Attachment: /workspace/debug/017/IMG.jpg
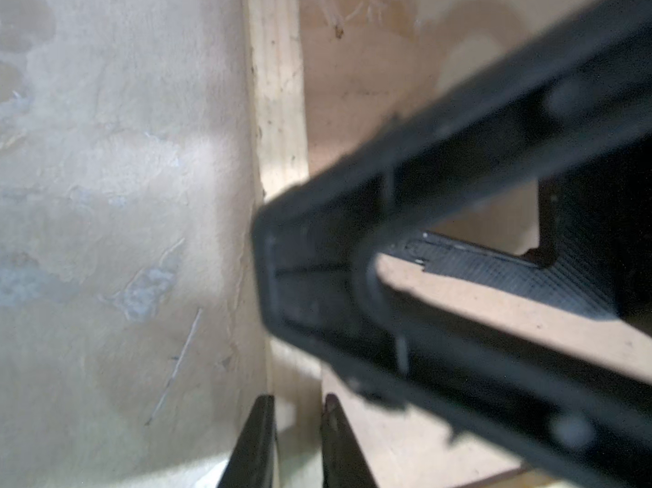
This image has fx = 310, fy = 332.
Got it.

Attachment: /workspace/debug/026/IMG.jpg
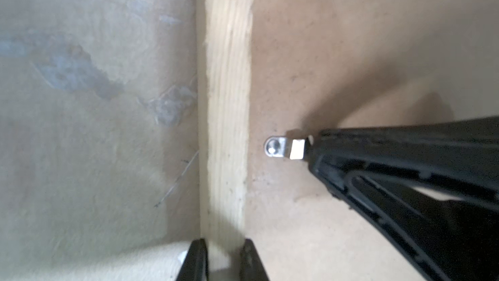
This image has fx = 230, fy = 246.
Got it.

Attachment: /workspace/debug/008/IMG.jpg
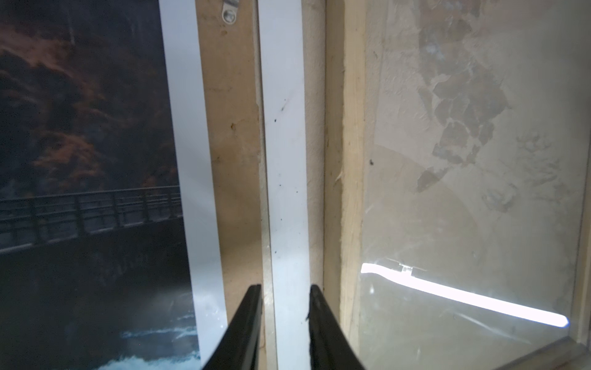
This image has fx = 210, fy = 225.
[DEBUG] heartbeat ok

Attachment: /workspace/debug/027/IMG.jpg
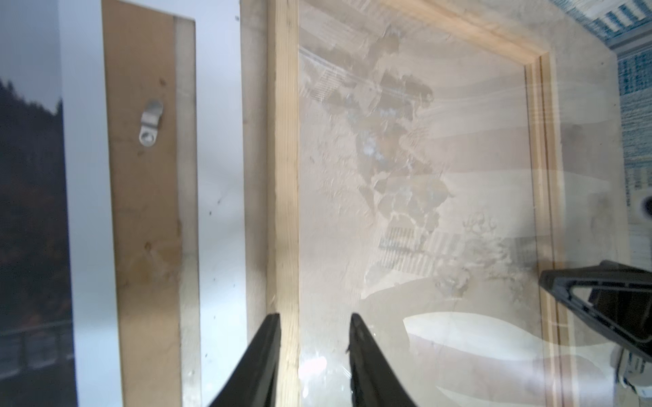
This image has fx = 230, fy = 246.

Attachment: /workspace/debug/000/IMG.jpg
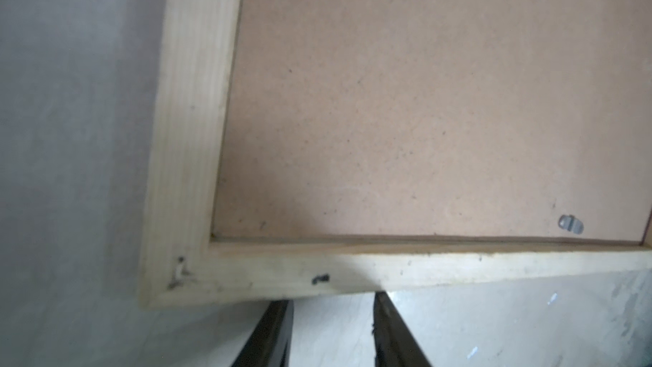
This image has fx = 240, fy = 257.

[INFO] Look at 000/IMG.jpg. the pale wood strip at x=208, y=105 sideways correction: Left by 1.3 inches.
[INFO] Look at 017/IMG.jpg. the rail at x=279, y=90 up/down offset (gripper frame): Up by 3.3 inches.
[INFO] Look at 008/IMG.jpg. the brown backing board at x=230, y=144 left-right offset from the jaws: Left by 1.1 inches.
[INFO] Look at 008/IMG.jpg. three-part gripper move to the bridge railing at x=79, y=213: Left by 3.7 inches, up by 1.2 inches, forward by 0.7 inches.
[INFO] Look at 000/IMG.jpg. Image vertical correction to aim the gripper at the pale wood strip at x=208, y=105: Up.
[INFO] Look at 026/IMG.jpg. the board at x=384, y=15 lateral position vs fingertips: Right by 2.7 inches.
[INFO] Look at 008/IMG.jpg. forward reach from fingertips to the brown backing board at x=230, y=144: 1.9 inches.
